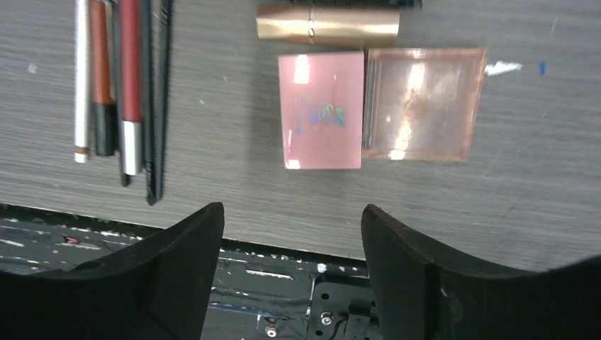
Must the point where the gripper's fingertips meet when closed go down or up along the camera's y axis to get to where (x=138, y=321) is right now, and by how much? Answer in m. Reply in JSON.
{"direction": "down", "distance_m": 0.017}

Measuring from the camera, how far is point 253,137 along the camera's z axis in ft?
0.705

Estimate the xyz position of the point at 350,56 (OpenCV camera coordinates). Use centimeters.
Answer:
(3.2, -6.9, 18.0)

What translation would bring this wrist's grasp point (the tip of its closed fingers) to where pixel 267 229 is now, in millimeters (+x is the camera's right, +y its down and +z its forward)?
(-20, 25, 91)

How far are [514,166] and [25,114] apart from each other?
1.151ft

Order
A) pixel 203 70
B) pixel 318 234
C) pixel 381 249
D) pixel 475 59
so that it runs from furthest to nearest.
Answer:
pixel 318 234, pixel 203 70, pixel 475 59, pixel 381 249

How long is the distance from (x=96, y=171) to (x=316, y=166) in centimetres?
17.2

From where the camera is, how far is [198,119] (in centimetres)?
21.4

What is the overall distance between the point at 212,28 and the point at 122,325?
178mm

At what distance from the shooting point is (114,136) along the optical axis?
0.217 meters

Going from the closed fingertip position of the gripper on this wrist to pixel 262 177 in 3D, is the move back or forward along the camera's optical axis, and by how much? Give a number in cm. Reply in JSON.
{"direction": "forward", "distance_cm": 7.6}

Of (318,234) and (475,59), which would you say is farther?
(318,234)

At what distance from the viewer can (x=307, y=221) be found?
23.4 centimetres

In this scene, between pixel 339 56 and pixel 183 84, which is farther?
pixel 183 84

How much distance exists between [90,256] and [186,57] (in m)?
0.198

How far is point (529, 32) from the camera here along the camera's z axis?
176 mm

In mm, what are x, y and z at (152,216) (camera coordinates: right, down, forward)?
(-117, 34, 247)

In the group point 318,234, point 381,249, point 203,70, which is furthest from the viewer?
point 318,234

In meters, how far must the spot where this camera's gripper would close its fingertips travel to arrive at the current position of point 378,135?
0.084

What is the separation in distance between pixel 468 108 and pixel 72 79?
0.869 ft

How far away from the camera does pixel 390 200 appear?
22.2 centimetres

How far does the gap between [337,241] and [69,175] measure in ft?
0.714

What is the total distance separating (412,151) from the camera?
19.8 centimetres

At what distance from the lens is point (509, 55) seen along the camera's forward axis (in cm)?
18.1

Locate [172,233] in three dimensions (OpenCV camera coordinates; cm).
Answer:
(-4.2, 2.0, 10.4)

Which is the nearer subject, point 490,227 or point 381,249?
point 381,249

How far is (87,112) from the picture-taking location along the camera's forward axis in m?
0.217
